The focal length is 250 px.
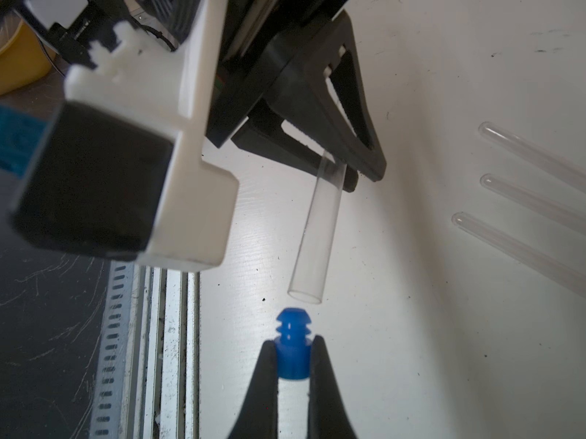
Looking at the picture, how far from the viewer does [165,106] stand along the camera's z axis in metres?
0.07

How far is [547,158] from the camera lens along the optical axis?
243 mm

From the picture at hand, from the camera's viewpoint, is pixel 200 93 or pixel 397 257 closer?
pixel 200 93

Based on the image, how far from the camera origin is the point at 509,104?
26.6 centimetres

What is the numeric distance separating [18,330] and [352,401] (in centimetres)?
43.7

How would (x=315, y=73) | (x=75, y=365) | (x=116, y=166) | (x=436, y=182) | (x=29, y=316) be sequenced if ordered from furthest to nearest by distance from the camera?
(x=29, y=316) → (x=75, y=365) → (x=436, y=182) → (x=315, y=73) → (x=116, y=166)

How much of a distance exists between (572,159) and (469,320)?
0.17 m

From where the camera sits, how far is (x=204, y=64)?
0.246 feet

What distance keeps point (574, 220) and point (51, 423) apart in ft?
1.88

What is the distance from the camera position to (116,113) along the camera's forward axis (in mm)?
62

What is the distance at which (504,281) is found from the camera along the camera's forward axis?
0.732 feet

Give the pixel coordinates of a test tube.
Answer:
(317,228)

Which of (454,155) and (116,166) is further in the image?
(454,155)

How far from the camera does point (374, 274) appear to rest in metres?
0.25

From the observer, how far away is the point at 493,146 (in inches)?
10.11

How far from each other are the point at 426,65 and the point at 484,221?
189 mm

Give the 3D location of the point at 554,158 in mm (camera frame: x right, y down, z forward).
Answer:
(250, -54, 241)

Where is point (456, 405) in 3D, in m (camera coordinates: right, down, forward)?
(0.133, 0.142, 0.207)

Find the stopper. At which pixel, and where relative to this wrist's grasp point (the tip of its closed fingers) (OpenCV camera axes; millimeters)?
(292, 342), offset (2, -8, -6)
